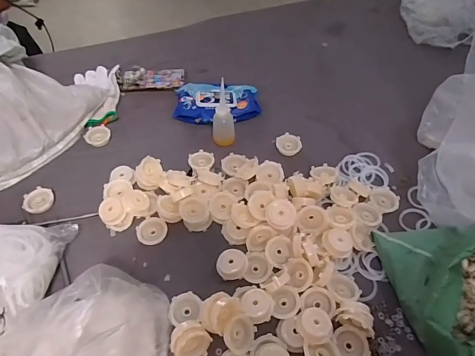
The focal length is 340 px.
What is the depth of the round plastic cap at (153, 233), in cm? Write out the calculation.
Endpoints: (135, 230), (167, 230)
Actual span ≈ 5.9 cm
Span in the image = 167 - 135 = 32 px
Distance = focal length · actual span / span in the image = 340 · 5.9 / 32 = 62.7 cm
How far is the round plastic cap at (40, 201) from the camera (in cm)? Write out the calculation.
Endpoints: (23, 200), (54, 200)
Actual span ≈ 6.1 cm
Span in the image = 54 - 23 = 31 px
Distance = focal length · actual span / span in the image = 340 · 6.1 / 31 = 66.9 cm
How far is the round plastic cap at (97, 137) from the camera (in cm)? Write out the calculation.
Endpoints: (83, 135), (111, 135)
Actual span ≈ 6.3 cm
Span in the image = 111 - 83 = 28 px
Distance = focal length · actual span / span in the image = 340 · 6.3 / 28 = 76.5 cm
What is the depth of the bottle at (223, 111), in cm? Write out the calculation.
Endpoints: (223, 76), (223, 146)
Actual span ≈ 14.6 cm
Span in the image = 146 - 76 = 70 px
Distance = focal length · actual span / span in the image = 340 · 14.6 / 70 = 70.9 cm
